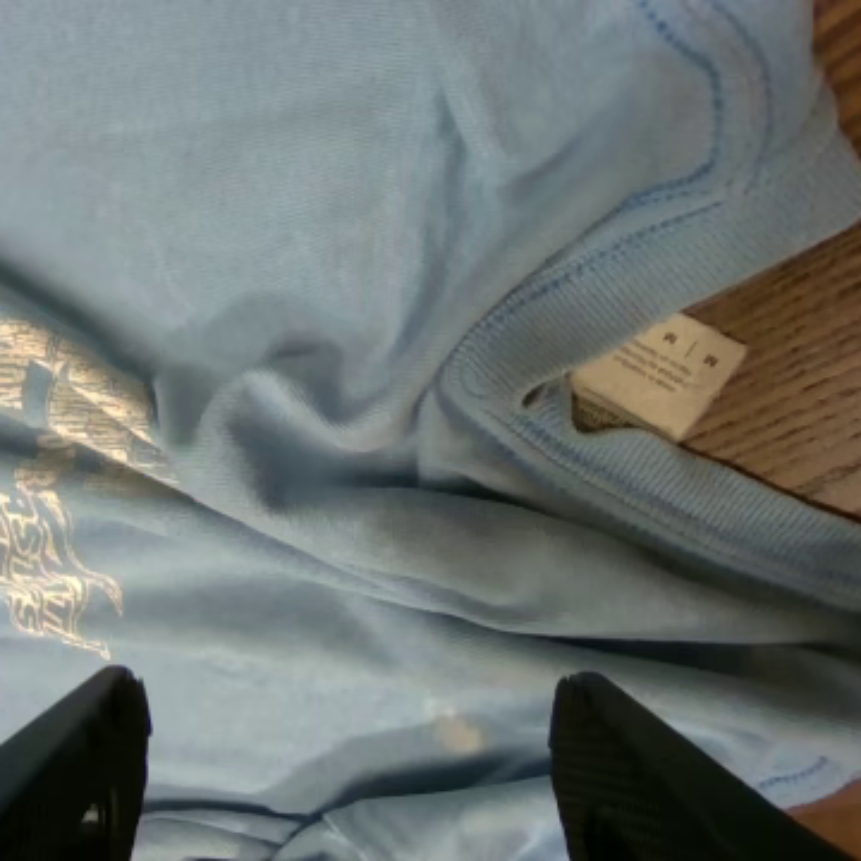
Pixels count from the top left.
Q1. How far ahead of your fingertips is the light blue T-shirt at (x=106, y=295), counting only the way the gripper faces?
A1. The approach-axis offset between the TCP and the light blue T-shirt at (x=106, y=295) is 11.8 centimetres.

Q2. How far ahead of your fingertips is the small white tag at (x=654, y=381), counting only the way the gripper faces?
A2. The approach-axis offset between the TCP and the small white tag at (x=654, y=381) is 7.5 centimetres.

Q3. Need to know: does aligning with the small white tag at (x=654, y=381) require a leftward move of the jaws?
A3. no

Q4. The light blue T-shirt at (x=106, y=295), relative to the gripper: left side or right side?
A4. For alignment with the light blue T-shirt at (x=106, y=295), the direction of travel is left.

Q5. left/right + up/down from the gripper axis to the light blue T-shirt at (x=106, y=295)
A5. In the gripper frame, pointing the fingers straight at the light blue T-shirt at (x=106, y=295) calls for a shift of 6.1 centimetres to the left and 2.1 centimetres up.

